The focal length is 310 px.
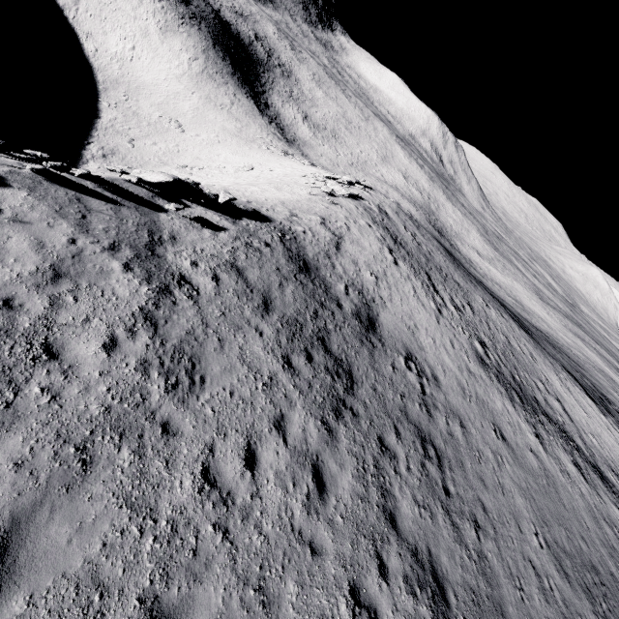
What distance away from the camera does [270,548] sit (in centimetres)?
627

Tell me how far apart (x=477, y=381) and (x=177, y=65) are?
7541cm

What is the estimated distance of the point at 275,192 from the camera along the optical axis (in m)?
24.7

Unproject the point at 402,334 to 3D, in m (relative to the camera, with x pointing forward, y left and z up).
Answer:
(15.98, -4.82, -1.27)

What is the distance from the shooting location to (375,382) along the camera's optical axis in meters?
12.0

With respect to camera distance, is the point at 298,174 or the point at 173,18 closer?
the point at 298,174

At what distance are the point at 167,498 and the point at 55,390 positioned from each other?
2.93 metres

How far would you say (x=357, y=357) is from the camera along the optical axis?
1229cm

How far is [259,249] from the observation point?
1320 centimetres

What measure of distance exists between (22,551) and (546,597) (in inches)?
563

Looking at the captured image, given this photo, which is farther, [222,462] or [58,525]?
[222,462]

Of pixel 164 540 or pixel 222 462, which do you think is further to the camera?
pixel 222 462

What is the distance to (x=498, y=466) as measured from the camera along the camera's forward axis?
43.9ft

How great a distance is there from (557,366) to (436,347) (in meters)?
25.9

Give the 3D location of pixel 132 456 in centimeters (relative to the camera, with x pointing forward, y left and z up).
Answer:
(589, 336, -281)

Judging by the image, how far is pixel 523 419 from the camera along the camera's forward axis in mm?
18328

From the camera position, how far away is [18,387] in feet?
18.2

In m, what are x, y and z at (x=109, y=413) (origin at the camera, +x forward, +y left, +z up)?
(6.11, 3.94, -2.05)

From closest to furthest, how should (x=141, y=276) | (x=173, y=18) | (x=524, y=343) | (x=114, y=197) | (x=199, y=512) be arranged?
(x=199, y=512), (x=141, y=276), (x=114, y=197), (x=524, y=343), (x=173, y=18)

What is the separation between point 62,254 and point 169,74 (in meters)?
69.6

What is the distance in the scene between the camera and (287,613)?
5770 mm

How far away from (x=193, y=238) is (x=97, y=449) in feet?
26.5

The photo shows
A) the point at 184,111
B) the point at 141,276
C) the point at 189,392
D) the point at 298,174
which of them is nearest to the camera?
the point at 189,392
